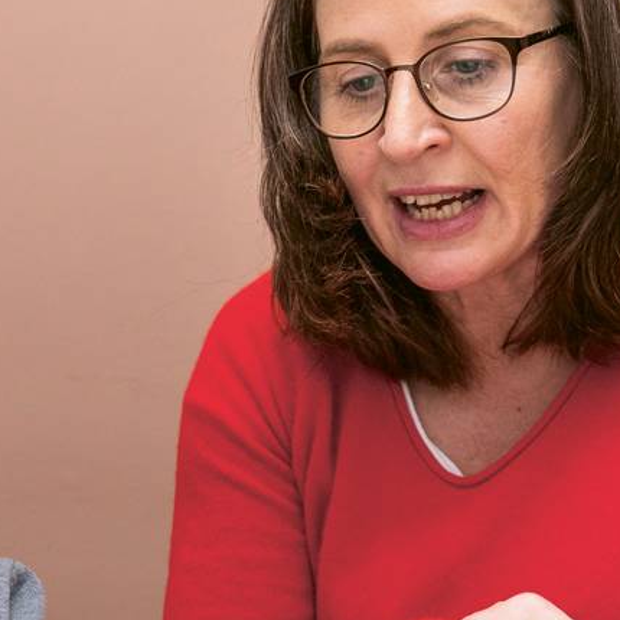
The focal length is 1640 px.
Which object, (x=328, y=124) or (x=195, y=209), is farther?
(x=195, y=209)

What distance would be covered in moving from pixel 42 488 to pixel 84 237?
0.57ft

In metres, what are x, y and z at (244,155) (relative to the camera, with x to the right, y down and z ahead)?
(-0.04, -0.10, 1.11)

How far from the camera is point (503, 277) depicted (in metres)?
0.96

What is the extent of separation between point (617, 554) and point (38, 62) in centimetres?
51

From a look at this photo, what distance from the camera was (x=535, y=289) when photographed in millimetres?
935

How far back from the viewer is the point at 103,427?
1.17m

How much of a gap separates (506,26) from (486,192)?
86mm

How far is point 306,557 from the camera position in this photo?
0.96 metres

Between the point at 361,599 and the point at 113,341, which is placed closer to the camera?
the point at 361,599

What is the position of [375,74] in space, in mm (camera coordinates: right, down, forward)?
(34, -124, 885)

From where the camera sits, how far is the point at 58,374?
3.65 ft

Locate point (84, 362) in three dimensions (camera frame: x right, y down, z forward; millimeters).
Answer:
(-154, 36, 1114)

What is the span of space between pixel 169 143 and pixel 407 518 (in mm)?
341

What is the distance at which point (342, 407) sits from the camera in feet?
3.20

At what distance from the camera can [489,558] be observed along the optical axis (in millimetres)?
910

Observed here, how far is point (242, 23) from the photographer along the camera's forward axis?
112 cm

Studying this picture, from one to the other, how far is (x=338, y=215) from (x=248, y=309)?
89 mm

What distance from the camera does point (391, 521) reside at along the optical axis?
3.08ft

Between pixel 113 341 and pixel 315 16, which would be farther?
pixel 113 341

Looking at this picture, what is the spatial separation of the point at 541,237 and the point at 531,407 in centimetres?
10
